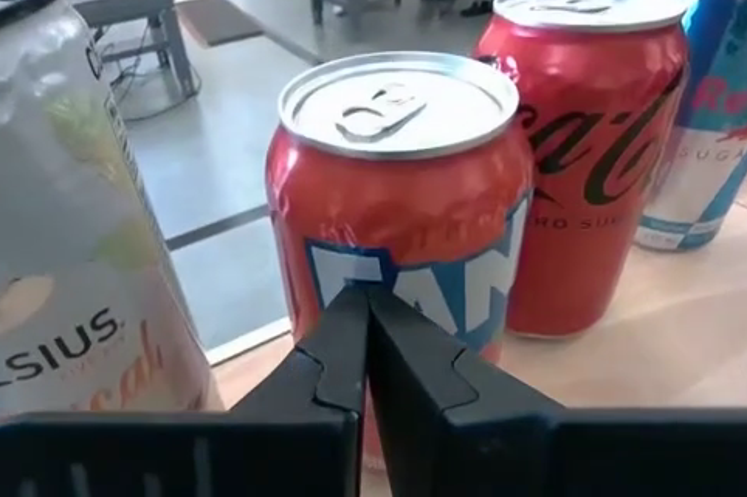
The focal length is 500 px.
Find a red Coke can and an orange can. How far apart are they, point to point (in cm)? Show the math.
Red Coke can: pixel (591, 141), depth ≈ 14.7 cm
Orange can: pixel (403, 172), depth ≈ 9.9 cm
Gap across the image ≈ 6.5 cm
Depth gap = 14.7 − 9.9 = 4.8 cm
Straight-line distance = √(gap across the image² + depth gap²) = √(6.5² + 4.8²) = 8.1 cm
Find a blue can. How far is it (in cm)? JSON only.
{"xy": [736, 95], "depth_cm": 18.9}
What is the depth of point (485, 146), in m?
0.102
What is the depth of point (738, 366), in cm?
19.0
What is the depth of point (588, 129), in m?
0.145
